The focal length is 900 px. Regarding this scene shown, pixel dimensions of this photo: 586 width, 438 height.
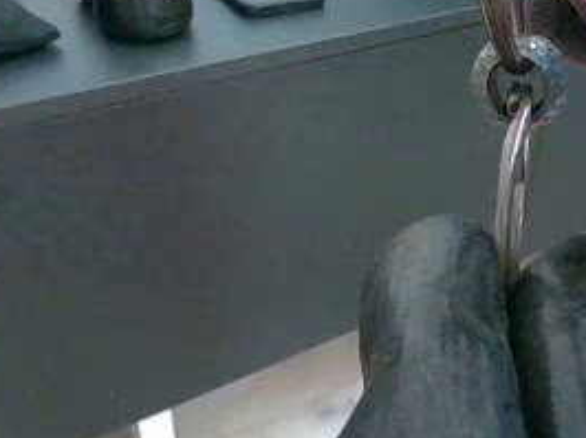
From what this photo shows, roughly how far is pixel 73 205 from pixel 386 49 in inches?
10.94

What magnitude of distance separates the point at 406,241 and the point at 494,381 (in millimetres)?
29

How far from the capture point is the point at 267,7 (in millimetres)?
732

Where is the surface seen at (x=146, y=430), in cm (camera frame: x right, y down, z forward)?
(-15.4, 22.9, 99.5)

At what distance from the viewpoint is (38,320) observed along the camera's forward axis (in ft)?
2.330

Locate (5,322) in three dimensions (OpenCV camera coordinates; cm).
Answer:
(-20.7, 7.6, 69.3)

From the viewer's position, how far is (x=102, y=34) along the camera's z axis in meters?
0.693

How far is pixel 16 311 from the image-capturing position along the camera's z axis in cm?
69.4

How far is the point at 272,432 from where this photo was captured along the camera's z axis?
1.097m

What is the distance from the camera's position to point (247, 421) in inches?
43.83

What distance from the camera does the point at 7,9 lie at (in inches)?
26.68

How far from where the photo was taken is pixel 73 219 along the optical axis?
2.224ft

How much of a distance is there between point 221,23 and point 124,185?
15.1cm

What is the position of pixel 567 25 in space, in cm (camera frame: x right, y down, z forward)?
(3.1, -2.2, 9.7)

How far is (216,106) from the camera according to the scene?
0.689m
